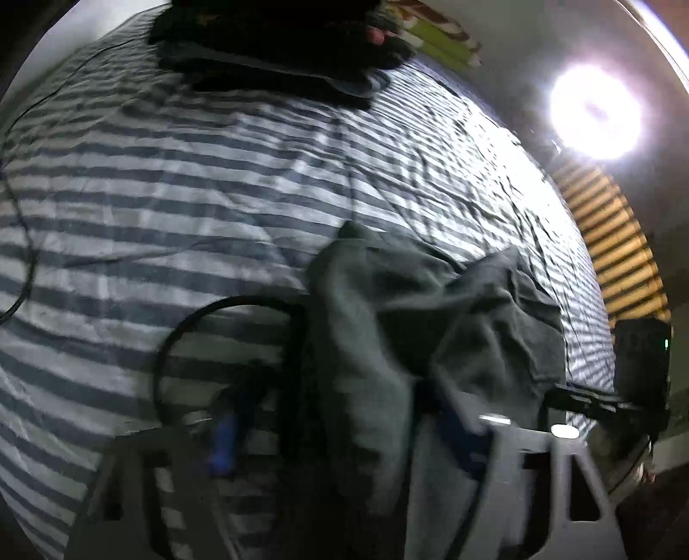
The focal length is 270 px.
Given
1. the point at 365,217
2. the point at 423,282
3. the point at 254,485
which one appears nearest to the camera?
the point at 254,485

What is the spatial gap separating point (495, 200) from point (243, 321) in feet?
1.174

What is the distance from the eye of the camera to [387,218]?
7.87 inches

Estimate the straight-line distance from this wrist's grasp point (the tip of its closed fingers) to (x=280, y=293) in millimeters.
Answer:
52

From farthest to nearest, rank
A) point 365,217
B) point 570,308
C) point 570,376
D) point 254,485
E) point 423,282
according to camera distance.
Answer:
point 570,308 → point 570,376 → point 365,217 → point 423,282 → point 254,485

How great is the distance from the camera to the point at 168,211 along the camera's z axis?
0.125 m

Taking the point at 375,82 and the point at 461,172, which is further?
the point at 461,172

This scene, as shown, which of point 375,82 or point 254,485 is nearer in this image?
point 254,485

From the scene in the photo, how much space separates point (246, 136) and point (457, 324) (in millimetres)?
194

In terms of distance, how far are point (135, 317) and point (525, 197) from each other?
1.947 ft

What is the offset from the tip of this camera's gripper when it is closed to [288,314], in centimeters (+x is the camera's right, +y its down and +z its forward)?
(-3.1, -2.5, 0.9)

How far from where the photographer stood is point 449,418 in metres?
0.082

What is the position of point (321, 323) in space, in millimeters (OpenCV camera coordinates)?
(-10, 11, 106)

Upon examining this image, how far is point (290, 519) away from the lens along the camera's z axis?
9.6 cm

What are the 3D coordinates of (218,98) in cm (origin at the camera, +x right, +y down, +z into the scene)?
(-11.4, -17.4, 16.9)

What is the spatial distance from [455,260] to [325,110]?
19.0cm

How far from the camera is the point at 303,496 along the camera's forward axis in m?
0.101

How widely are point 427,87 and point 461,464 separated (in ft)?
2.052

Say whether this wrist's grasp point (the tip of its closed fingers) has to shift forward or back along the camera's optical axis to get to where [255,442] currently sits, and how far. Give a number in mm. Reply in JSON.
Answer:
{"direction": "back", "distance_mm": 22}

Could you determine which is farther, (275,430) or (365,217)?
(365,217)

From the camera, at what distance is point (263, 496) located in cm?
9.9

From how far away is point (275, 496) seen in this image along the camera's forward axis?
10.1 centimetres

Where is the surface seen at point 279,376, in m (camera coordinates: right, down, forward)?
(-0.034, 0.040, 0.125)

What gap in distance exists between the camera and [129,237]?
0.110 metres

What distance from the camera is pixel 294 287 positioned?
14.7cm

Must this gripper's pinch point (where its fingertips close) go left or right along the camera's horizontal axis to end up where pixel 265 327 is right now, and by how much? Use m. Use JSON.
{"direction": "left", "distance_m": 0.041}

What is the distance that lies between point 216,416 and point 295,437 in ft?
0.179
